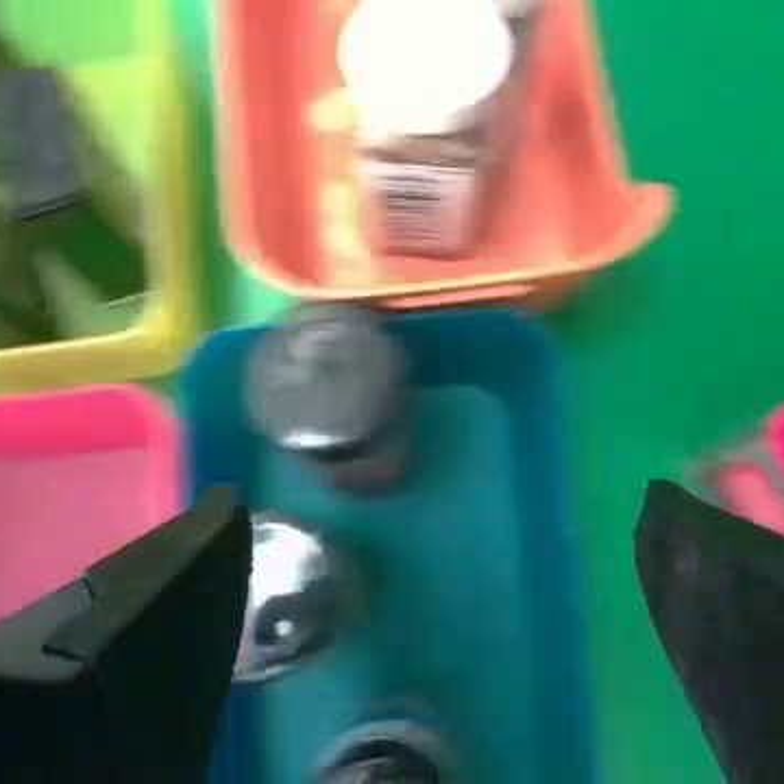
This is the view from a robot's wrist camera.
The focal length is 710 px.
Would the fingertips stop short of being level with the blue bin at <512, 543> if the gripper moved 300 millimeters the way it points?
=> no
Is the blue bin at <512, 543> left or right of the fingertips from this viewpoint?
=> right
